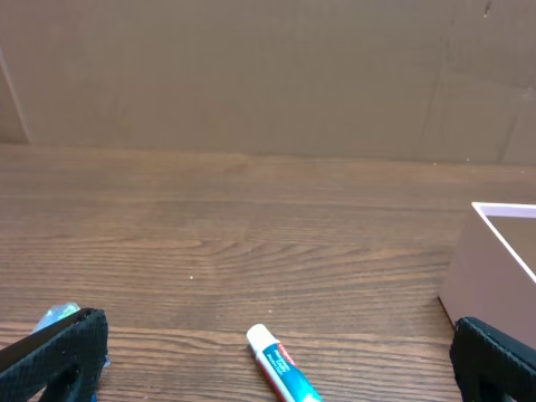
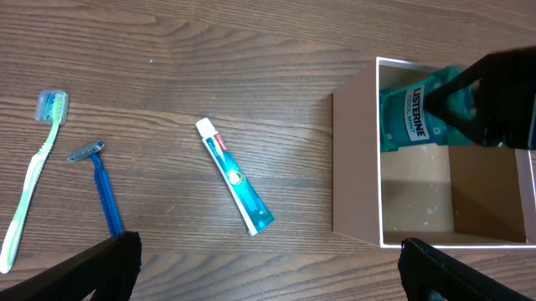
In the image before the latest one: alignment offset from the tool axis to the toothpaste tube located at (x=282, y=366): right by 0.4 centimeters; down by 13.6 centimeters
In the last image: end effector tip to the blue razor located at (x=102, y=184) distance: 25.9 centimeters
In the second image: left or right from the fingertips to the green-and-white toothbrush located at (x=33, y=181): left
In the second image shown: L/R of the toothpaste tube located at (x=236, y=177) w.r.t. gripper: left
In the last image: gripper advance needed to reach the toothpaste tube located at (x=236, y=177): 19.2 centimeters
